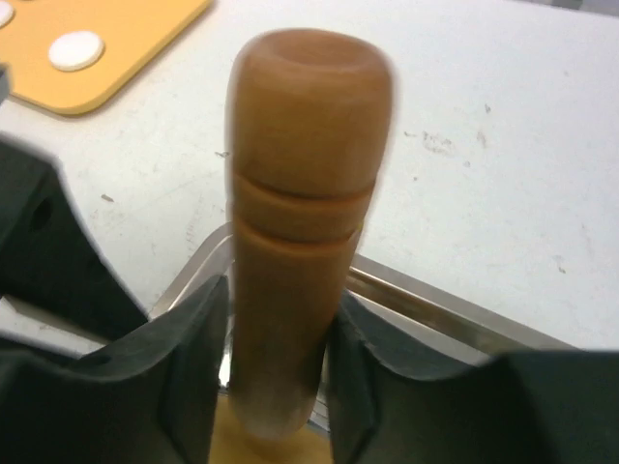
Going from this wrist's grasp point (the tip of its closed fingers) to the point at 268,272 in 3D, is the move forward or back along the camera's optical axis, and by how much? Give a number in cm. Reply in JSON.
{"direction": "back", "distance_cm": 5.9}

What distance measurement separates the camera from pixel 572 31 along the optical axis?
0.379m

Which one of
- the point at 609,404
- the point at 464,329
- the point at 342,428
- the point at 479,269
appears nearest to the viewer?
the point at 609,404

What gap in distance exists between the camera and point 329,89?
69 millimetres

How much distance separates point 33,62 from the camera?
397 mm

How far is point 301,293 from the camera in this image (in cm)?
9.4

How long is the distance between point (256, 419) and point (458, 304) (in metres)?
0.161

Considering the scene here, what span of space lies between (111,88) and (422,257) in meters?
0.299

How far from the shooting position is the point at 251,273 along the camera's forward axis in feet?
0.301

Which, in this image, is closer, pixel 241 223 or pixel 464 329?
pixel 241 223

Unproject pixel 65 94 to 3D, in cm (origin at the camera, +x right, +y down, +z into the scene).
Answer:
(-22.3, -12.6, 36.5)

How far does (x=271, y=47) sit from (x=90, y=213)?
0.272 metres

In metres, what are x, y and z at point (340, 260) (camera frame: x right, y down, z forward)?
(0.007, 0.006, 0.093)

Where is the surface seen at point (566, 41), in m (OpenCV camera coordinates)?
(0.220, -0.164, 0.373)

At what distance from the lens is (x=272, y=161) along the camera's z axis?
2.94 inches

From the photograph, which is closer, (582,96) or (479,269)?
(479,269)

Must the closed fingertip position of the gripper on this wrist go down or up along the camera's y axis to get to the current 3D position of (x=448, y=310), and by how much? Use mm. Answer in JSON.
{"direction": "down", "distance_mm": 27}

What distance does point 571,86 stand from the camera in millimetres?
341

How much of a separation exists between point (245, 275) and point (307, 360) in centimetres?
3.2

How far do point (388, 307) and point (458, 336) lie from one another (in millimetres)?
40

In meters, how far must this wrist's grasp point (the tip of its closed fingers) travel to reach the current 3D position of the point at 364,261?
0.125

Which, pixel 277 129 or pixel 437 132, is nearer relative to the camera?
pixel 277 129

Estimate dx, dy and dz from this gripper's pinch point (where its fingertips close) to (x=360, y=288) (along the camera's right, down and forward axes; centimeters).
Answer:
(4.4, 1.6, 10.7)

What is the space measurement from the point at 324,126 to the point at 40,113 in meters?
0.392

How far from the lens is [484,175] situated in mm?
297

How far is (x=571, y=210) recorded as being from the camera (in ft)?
0.911

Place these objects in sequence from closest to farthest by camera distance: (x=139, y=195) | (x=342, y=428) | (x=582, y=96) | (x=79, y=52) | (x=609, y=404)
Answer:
(x=609, y=404) → (x=342, y=428) → (x=139, y=195) → (x=582, y=96) → (x=79, y=52)
